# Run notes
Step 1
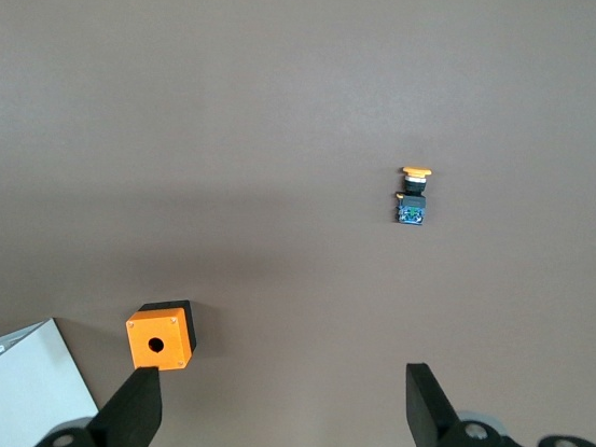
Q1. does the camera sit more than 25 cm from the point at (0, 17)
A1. Yes.

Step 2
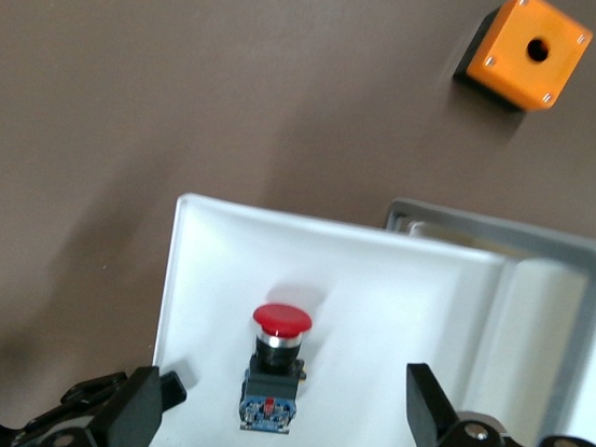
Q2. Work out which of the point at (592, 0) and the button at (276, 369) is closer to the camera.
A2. The button at (276, 369).

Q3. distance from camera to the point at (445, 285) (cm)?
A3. 25.3 cm.

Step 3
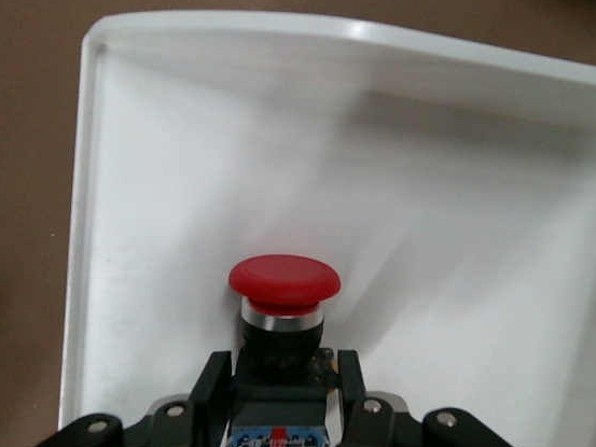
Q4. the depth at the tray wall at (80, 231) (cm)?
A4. 16.2 cm.

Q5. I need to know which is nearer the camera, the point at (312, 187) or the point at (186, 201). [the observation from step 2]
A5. The point at (186, 201).

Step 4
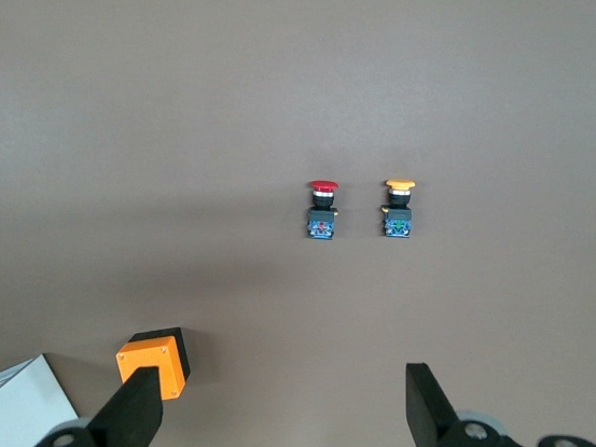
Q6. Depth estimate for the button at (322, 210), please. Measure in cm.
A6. 56.6 cm.

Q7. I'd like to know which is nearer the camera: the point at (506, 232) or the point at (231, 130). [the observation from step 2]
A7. The point at (506, 232).

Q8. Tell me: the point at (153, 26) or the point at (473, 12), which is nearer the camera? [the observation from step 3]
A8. The point at (153, 26).

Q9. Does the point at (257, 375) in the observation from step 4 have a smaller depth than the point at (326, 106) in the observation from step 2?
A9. No.

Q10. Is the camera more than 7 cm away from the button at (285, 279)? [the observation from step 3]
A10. Yes.

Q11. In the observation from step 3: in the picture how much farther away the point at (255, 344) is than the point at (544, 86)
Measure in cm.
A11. 5.4 cm.

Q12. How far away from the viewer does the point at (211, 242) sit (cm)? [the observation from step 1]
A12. 61.3 cm.

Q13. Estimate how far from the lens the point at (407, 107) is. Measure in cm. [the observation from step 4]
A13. 56.6 cm.

